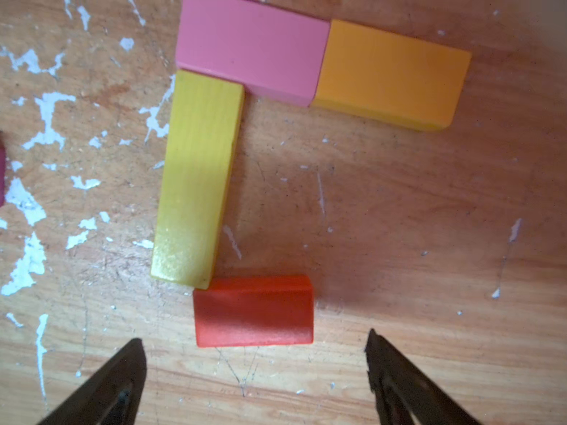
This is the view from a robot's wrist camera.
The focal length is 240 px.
**gripper to the yellow block @ [207, 103]: go left or go right?**
It's left for the yellow block @ [207, 103].

**How far ahead of the fingertips is the small red rectangular block @ [248, 311], measured along the gripper's pointing direction?**
Estimated 0.9 inches.

**Estimate the vertical offset, in the end effector's frame, from the end-effector axis to the pink block @ [248, 42].**
Move 4.0 inches up.

**How far does the arm still need to advance before the fingertips are even with the yellow block @ [207, 103]?**
2.2 inches from the fingertips.

**How far forward along the gripper's axis does the pink block @ [248, 42] sit relative to the gripper's fingertips?**
Around 2.3 inches to go.

